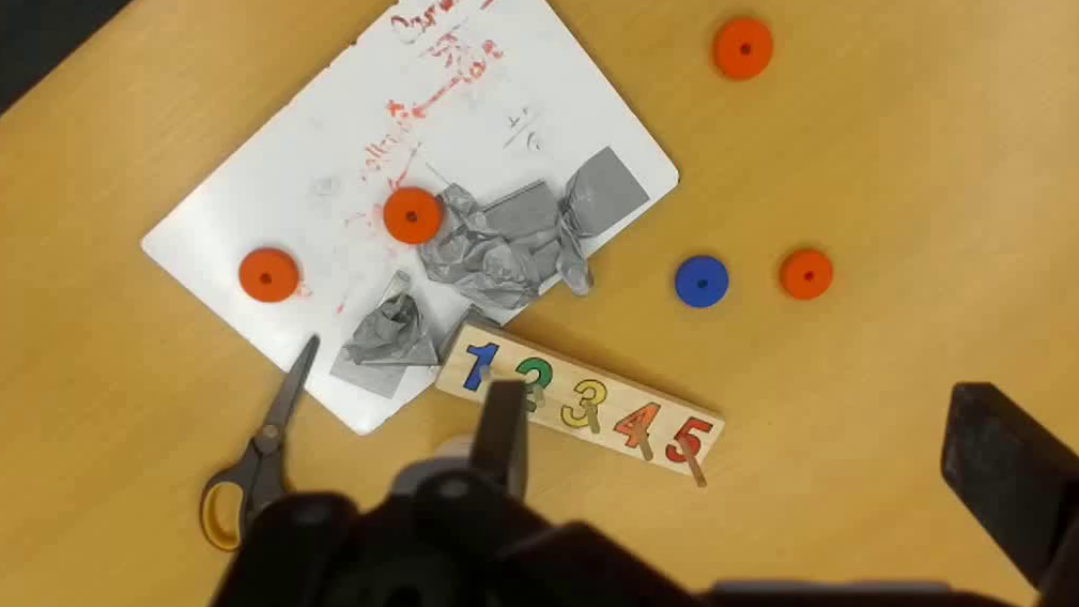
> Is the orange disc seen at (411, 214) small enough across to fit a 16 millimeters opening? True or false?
false
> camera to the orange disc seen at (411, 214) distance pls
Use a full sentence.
The orange disc seen at (411, 214) is at a depth of 521 millimeters.
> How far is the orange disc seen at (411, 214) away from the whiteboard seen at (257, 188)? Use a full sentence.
The orange disc seen at (411, 214) and the whiteboard seen at (257, 188) are 99 millimeters apart.
